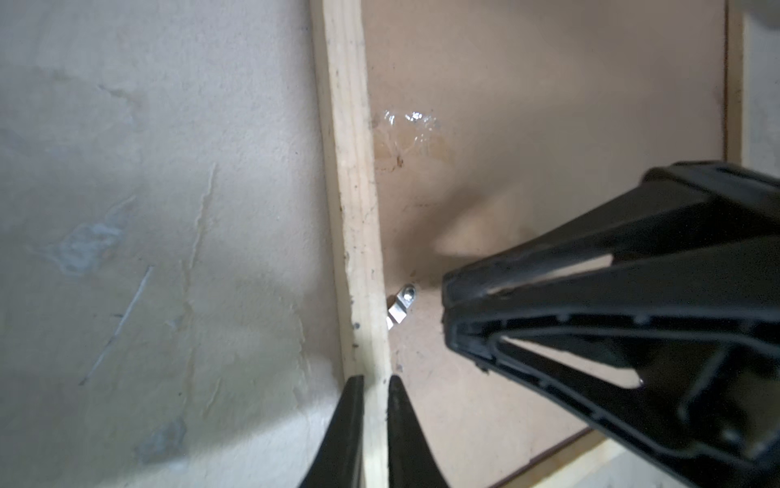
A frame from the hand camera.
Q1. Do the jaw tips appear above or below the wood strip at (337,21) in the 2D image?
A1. below

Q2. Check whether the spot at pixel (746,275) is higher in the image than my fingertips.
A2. yes

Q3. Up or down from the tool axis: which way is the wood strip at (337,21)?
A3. up

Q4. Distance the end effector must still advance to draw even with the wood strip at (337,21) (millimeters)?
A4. 56 millimeters

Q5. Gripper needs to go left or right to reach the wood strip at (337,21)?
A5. left

